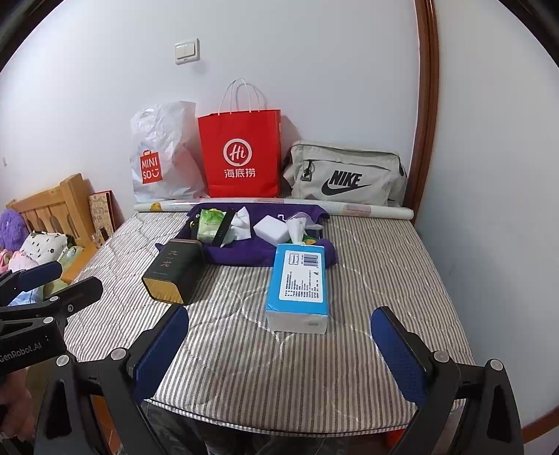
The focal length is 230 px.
Estimate the distance between the camera and pixel <414, 106>. Report lengths in metres. Reply in plain English.
=> The depth is 0.607m.
In three-dimensional space, how far apart are pixel <373, 97> and pixel <116, 86>? Report lengths in metres. Reply in plain English.
=> 0.957m or so.
What's the length of the vector from pixel <414, 106> to pixel <185, 237>? Report lengths in metres. Reply in plain English.
=> ~0.835m
Pixel <266, 395> from pixel <268, 62>, distance? Report lengths in metres. Reply in plain English.
=> Estimated: 0.819m.
How far from the camera would you say pixel <185, 237> is? Report lengths in metres. Reply in plain English.
=> It's 0.508m away.
Is pixel <111, 192> nearer to the point the photo was taken from than pixel <268, 62>? Write 1 for yes and 0 for no.
=> 0
